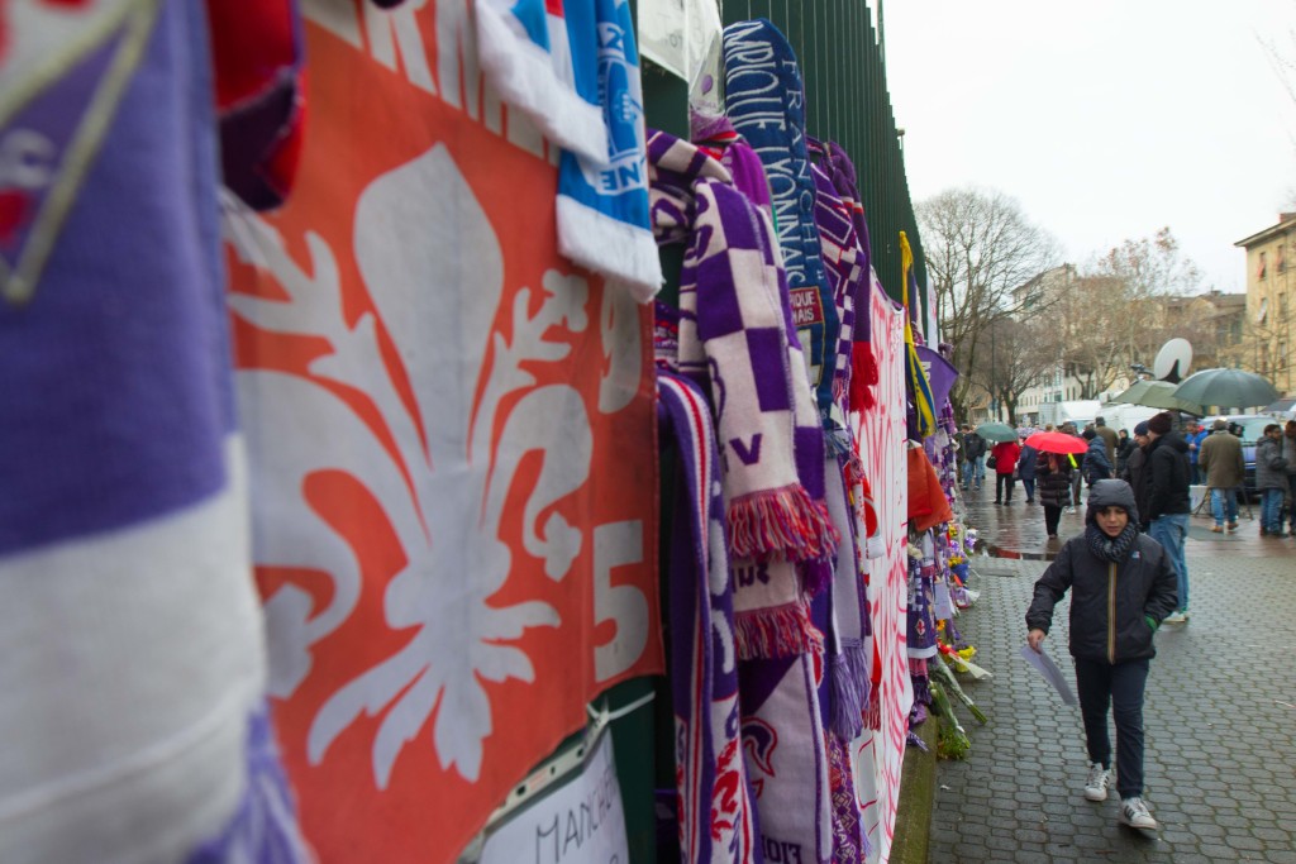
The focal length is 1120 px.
<question>Measure the width of the person in background near (1110, 634) from the image. Reply in plain English.</question>
<answer>roughly 0.49 m</answer>
<question>Estimate the camera's range to the boy's dark jacket near (1105, 586). Reply in plain English.</question>
<answer>The depth is 4.37 m.</answer>
<question>how wide would u say the boy's dark jacket near (1105, 586) is
Reply in plain English.</question>
<answer>About 0.55 m across.</answer>
<question>Can you tell how far the person in background near (1110, 634) is from the camera? Reply in plain English.</question>
<answer>Somewhere near 4.32 m.</answer>
<question>Before I go further, how long is the person in background near (1110, 634)? Reply in plain English.</question>
<answer>Probably 1.33 m.</answer>
